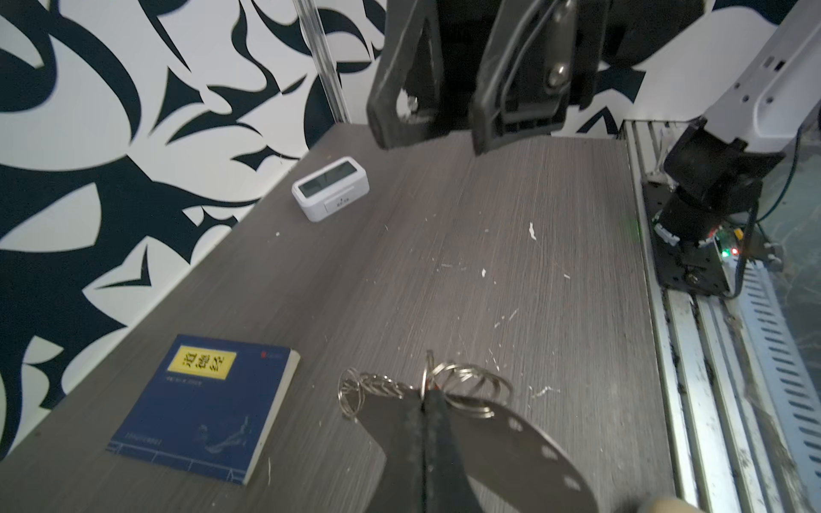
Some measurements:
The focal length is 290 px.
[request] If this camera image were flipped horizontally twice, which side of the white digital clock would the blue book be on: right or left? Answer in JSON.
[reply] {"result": "left"}
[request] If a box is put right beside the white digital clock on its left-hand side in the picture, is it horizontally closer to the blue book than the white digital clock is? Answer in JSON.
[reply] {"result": "yes"}
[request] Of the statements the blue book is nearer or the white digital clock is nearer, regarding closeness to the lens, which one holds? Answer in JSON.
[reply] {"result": "the blue book is nearer"}
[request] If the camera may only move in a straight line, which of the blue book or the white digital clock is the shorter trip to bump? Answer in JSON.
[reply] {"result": "the blue book"}
